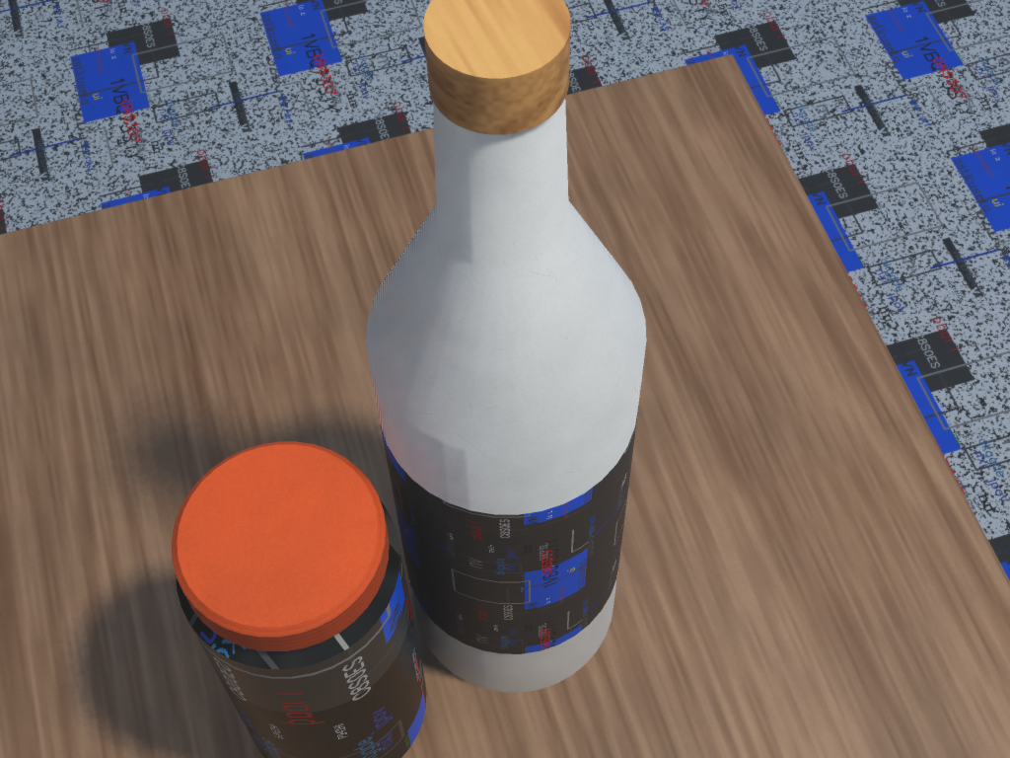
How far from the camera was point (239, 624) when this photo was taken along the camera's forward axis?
39.3cm

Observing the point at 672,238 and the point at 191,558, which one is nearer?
the point at 191,558

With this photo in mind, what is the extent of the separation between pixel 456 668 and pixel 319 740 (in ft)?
0.26

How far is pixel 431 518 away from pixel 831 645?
0.636 ft

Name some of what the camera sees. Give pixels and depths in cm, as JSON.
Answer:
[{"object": "jar", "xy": [302, 603], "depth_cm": 39.5}]

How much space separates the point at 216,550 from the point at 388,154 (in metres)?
0.30

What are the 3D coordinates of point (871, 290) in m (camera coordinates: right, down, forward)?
(0.385, -0.093, 1.529)

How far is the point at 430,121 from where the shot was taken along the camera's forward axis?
1.66 metres

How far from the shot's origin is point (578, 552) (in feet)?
1.45

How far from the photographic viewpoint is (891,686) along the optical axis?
0.53 meters

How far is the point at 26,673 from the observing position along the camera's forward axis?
1.777 feet

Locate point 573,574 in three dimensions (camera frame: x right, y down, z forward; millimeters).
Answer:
(21, 61, 456)

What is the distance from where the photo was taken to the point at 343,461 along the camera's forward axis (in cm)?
41.8

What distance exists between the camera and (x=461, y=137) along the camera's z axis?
309 mm

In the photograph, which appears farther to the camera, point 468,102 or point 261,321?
point 261,321

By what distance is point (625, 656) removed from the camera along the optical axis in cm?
54.1

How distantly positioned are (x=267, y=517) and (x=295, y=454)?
2.1 centimetres

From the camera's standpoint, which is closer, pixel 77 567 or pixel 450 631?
pixel 450 631
